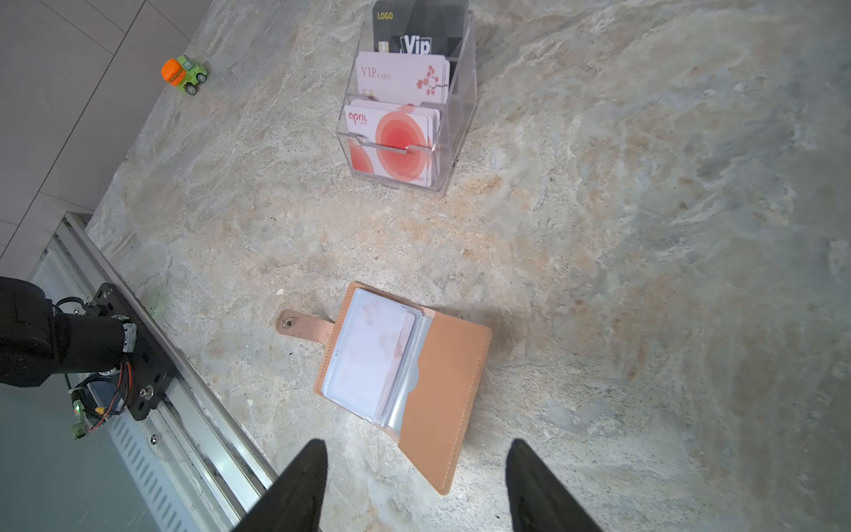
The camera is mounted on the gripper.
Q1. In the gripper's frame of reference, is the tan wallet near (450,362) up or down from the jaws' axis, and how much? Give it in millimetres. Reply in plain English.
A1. The up/down move of the end effector in its own frame that lines it up with the tan wallet near (450,362) is 59mm down.

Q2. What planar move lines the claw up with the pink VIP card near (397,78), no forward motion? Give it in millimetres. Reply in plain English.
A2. To center the pink VIP card near (397,78) on the tool axis, the gripper moves 16mm to the left and 119mm up.

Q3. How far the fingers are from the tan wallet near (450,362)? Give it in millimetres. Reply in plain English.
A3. The tan wallet near (450,362) sits 127mm from the gripper's fingertips.

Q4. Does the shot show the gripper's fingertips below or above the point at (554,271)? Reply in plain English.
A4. The gripper's fingertips appear below the point at (554,271) in the shot.

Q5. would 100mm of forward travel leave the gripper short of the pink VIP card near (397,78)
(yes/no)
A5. Yes

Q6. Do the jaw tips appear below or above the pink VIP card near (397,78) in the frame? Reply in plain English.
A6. In the frame, the jaw tips are below the pink VIP card near (397,78).

